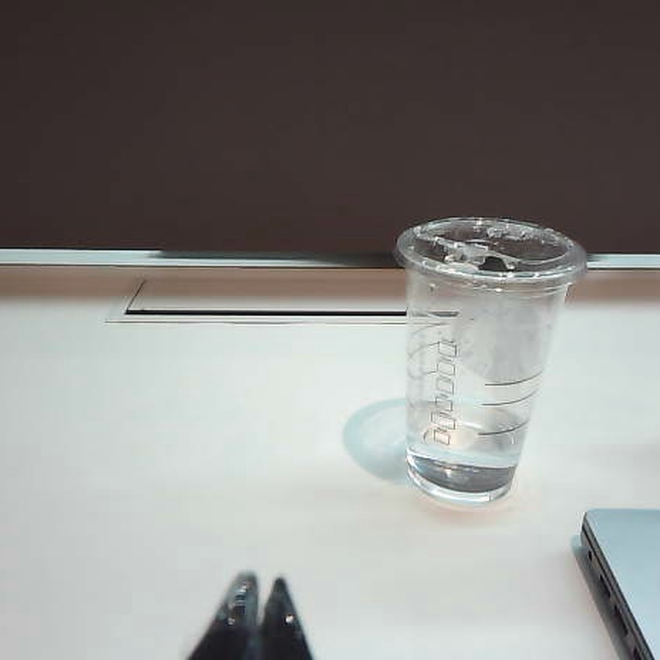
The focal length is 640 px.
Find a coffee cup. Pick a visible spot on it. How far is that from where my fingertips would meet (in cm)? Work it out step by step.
Where the fingertips would meet: pixel (263, 601), depth ≈ 9.5 cm
Coffee cup: pixel (485, 362), depth ≈ 33.1 cm
Ahead = object depth - fingertip depth = 33.1 - 9.5 = 23.6 cm
Right of the fingertips ≈ 9.1 cm
Down from the fingertips ≈ -2.8 cm
Straight-line distance = √(ahead² + right² + down²) = √(23.6² + 9.1² + (-2.8)²) = 25.4 cm
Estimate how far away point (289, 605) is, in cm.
30.9
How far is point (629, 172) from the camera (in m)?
0.70
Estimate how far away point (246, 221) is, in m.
0.70
